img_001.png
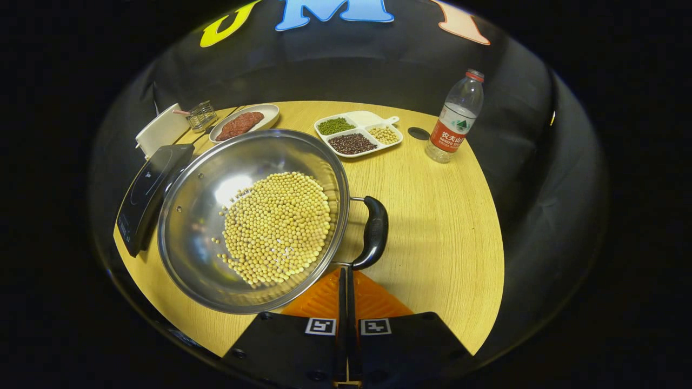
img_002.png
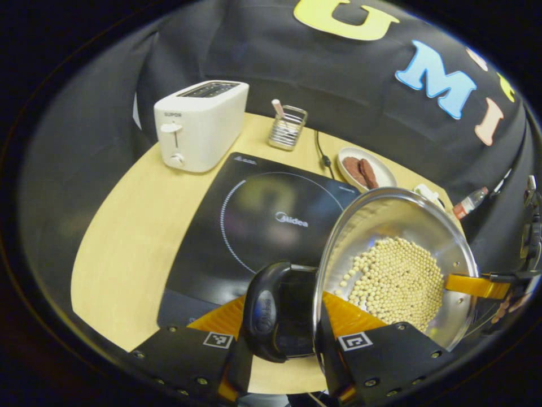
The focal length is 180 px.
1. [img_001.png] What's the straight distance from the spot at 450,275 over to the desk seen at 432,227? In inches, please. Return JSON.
{"estimate_in": 3.3}
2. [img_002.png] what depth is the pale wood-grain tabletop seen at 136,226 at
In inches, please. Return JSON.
{"estimate_in": 8.9}
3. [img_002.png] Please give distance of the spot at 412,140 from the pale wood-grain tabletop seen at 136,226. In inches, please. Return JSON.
{"estimate_in": 30.8}
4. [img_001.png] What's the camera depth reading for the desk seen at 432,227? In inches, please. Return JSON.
{"estimate_in": 8.8}
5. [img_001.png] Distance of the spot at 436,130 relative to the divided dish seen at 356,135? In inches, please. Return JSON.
{"estimate_in": 6.3}
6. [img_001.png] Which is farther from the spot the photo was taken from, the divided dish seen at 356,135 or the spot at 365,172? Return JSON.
{"estimate": "divided dish seen at 356,135"}
